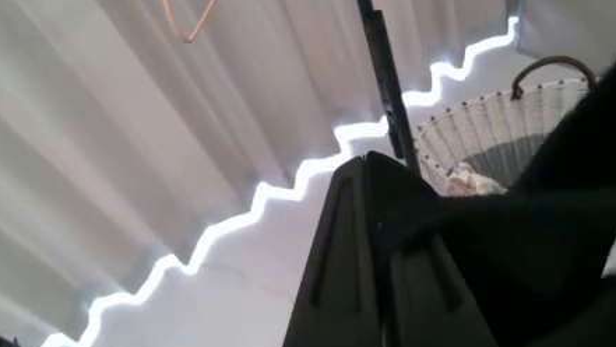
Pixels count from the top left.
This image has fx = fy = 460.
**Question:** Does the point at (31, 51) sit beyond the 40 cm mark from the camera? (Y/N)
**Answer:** Y.

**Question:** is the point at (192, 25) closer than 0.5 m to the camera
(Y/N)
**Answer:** N.

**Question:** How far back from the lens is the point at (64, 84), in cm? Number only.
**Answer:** 106.6

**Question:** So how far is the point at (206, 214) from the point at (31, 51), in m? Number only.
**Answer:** 0.668

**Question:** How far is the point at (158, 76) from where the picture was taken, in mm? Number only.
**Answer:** 1156

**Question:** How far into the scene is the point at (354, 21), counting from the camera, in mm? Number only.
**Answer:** 1338

